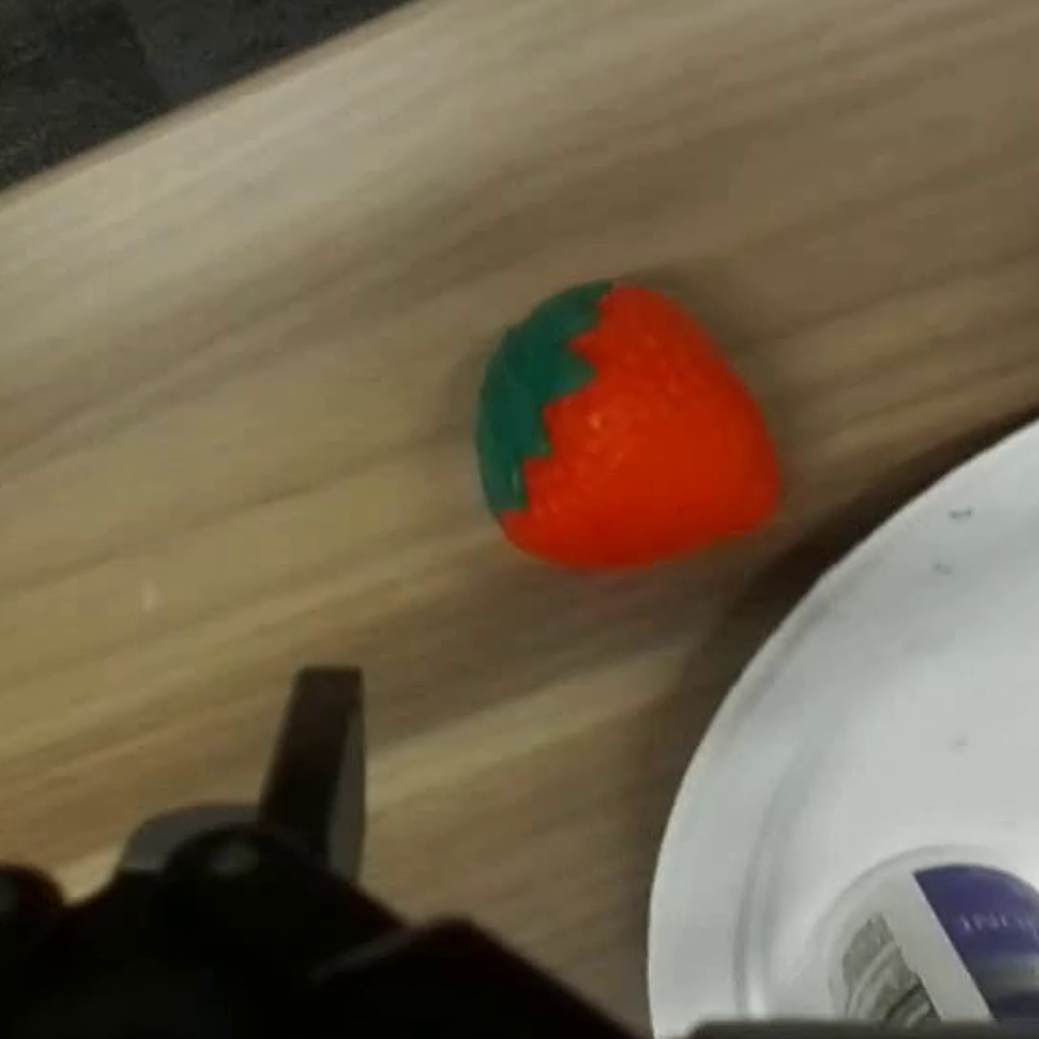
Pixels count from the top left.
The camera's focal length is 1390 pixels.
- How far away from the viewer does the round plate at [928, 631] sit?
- 9.7 inches
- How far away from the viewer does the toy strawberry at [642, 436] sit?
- 8.0 inches
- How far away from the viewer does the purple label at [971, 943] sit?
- 9.4 inches
